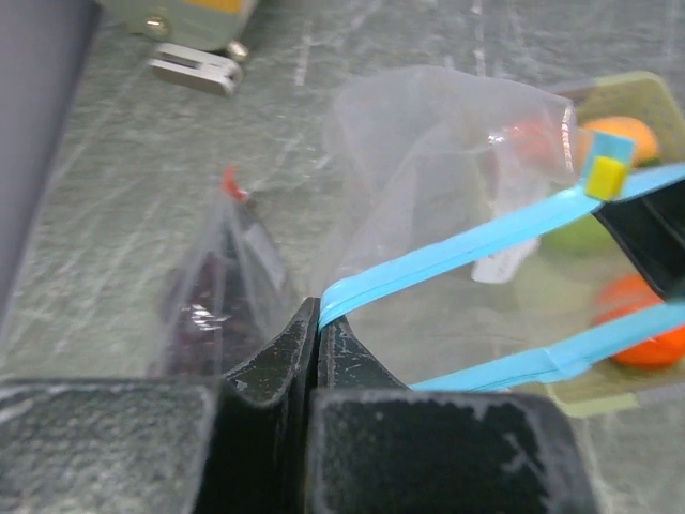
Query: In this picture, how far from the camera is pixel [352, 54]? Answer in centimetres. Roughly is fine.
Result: 53 cm
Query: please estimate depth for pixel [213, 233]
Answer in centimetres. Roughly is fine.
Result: 45 cm
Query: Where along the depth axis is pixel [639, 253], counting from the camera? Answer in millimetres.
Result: 214 mm
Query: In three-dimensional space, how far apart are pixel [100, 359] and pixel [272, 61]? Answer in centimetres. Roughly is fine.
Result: 40 cm
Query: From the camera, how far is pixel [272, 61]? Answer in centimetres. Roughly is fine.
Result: 53 cm
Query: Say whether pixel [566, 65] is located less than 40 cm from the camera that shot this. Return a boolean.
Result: False
